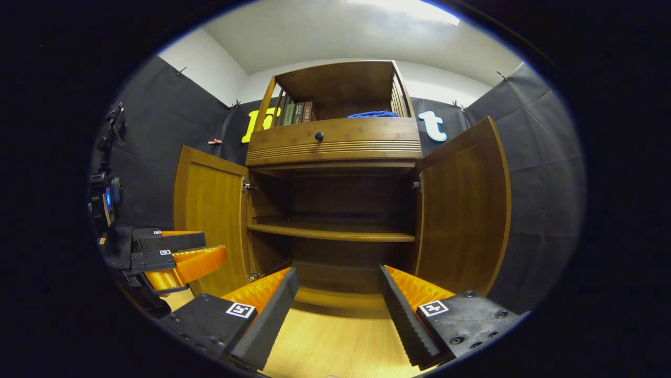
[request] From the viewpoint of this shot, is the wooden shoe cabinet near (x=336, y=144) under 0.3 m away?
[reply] Nope
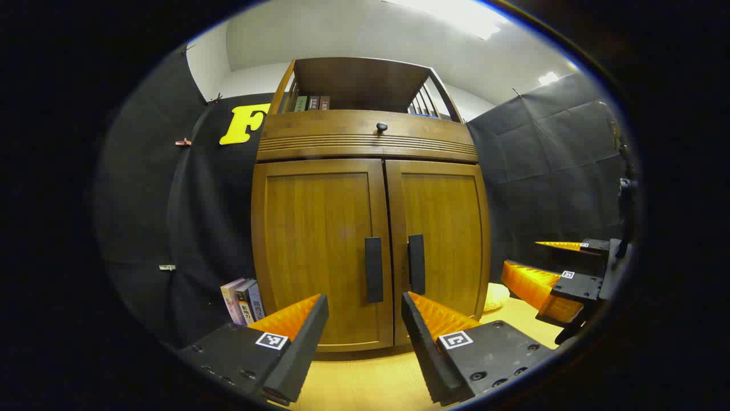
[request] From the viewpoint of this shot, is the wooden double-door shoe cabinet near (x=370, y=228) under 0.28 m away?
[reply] Nope
